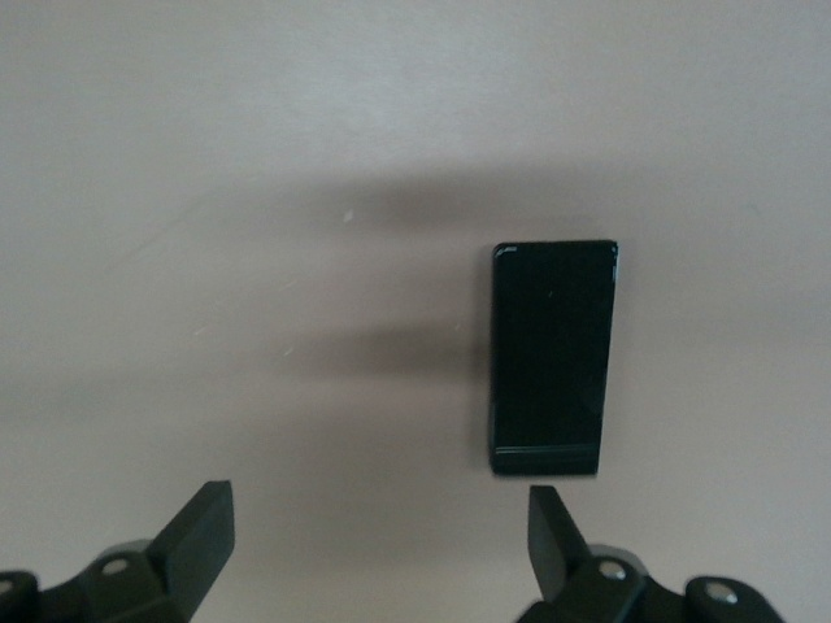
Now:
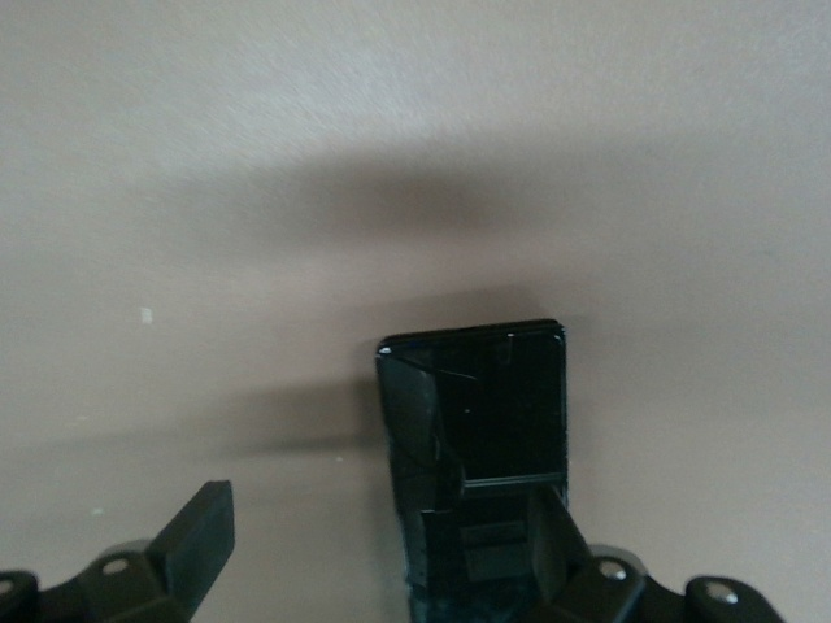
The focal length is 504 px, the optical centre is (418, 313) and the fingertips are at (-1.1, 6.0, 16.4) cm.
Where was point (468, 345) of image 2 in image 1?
[553, 253]
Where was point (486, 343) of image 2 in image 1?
[566, 251]
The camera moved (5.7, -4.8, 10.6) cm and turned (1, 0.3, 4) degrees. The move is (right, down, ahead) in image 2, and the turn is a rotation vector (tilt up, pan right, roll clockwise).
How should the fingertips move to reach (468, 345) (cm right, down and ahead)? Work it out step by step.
Same point in image 1: (553, 253)
Lens distortion: small
Corrected for the turn = (553, 253) rotated by (-1, -0.3, -4) degrees = (546, 253)
Parallax in y = 253 - 345 = -92 px
Pixels from centre = 253 - 313 = -60 px
Depth = (focal length * move down - pixels from centre * move ahead) / parallax = (504 * (-4.8) - (-60) * 10.6) / (-92) = (-2419.2 - (-636)) / (-92) = -1783.2 / (-92) = 19.4 cm
Right of the camera = (x - centre x) * depth / focal length = (468 - 418) * 19.4 / 504 = 1.9 cm
Down from the camera = (y - centre y) * depth / focal length = (345 - 313) * 19.4 / 504 = 1.2 cm
Offset = (right, down, depth) - fingertips = (1.9, 1.2, 19.4) - (-1.1, 6.0, 16.4) = (3.0, -4.8, 3.0) cm
If I closed now, would that point be between the fingertips? no
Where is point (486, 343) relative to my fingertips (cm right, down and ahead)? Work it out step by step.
Same point in image 1: (566, 251)
Lens distortion: small
Corrected for the turn = (566, 251) rotated by (-1, -0.3, -4) degrees = (558, 250)
Parallax in y = 250 - 343 = -93 px
Pixels from centre = 250 - 313 = -63 px
Depth = (focal length * move down - pixels from centre * move ahead) / parallax = (504 * (-4.8) - (-63) * 10.6) / (-93) = (-2419.2 - (-667.8)) / (-93) = -1751.4 / (-93) = 18.8 cm
Right of the camera = (x - centre x) * depth / focal length = (486 - 418) * 18.8 / 504 = 2.5 cm
Down from the camera = (y - centre y) * depth / focal length = (343 - 313) * 18.8 / 504 = 1.1 cm
Offset = (right, down, depth) - fingertips = (2.5, 1.1, 18.8) - (-1.1, 6.0, 16.4) = (3.6, -4.9, 2.4) cm
If I closed now, would that point be between the fingertips? no
